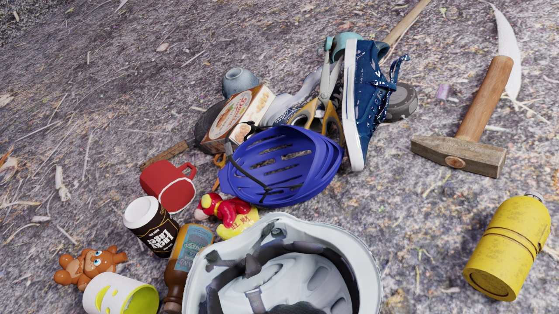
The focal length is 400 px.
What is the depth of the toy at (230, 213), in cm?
78.3
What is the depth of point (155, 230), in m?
0.730
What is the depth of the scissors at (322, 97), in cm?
83.4
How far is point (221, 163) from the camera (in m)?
0.894
